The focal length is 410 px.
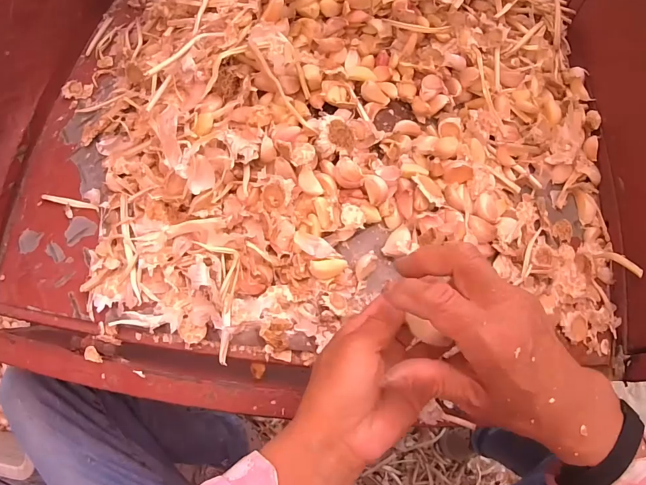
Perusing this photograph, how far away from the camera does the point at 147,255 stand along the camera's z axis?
11.57 inches

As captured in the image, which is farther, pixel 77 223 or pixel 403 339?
pixel 77 223

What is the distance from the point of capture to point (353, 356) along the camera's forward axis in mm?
217

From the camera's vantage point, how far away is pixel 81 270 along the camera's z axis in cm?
30.4

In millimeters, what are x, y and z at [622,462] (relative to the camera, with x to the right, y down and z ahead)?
(180, 126, 165)

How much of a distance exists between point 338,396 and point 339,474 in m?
0.05

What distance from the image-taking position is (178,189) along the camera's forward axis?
30.1cm

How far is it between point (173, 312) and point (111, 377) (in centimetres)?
7.9

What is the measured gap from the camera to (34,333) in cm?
29.9

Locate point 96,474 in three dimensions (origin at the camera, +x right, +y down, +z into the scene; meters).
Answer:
(-0.225, 0.228, 0.308)

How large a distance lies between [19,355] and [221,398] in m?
0.19

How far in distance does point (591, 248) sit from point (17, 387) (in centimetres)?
59.0

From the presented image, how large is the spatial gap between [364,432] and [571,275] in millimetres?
248

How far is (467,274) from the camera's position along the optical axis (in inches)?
8.07

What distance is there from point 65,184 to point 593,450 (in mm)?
468

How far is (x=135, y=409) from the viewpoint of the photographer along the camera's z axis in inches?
16.20

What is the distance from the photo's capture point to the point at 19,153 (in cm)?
31.0

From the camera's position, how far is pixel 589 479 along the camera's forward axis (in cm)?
17.6

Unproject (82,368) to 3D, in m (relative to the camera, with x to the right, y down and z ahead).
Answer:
(-0.194, 0.100, 0.276)
